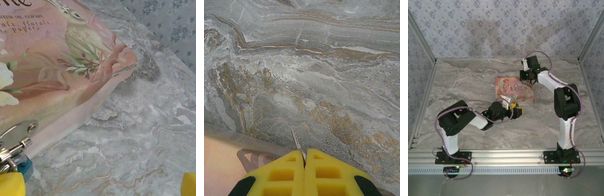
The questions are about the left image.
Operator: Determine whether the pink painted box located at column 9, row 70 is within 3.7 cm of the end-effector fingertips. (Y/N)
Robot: N
